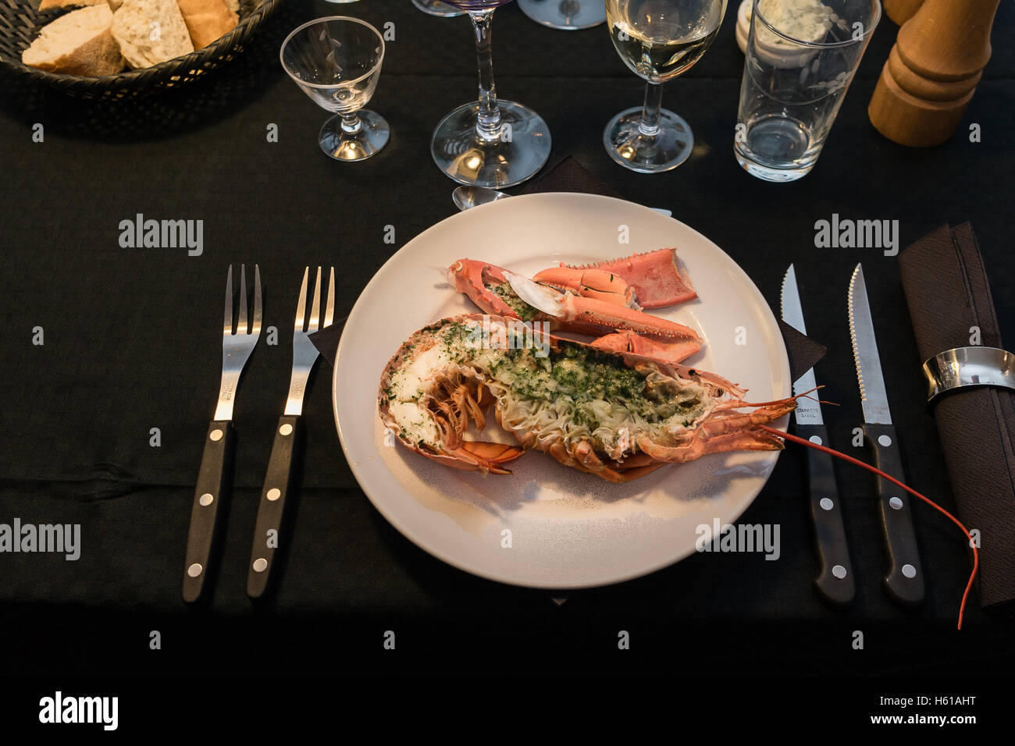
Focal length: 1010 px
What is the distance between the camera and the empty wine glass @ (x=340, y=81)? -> 73.8 cm
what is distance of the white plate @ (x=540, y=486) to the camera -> 56.9 cm
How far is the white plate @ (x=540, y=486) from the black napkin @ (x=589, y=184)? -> 23.0 cm
